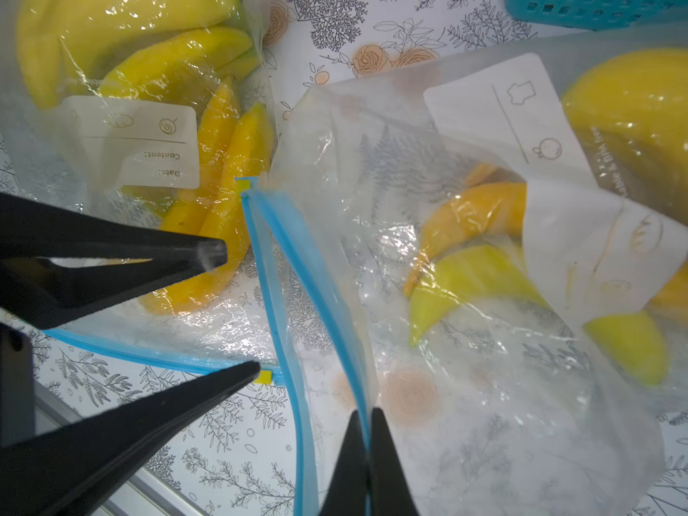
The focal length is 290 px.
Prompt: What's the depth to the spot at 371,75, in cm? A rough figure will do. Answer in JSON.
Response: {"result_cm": 25}

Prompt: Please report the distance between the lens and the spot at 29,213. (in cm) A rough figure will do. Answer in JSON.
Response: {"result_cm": 10}

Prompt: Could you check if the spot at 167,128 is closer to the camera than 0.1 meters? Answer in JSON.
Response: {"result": false}

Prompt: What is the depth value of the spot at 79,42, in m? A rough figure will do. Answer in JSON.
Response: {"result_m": 0.20}

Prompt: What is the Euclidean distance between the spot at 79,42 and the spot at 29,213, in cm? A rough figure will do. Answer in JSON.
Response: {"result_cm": 18}

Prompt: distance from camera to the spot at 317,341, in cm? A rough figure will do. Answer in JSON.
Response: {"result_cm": 23}

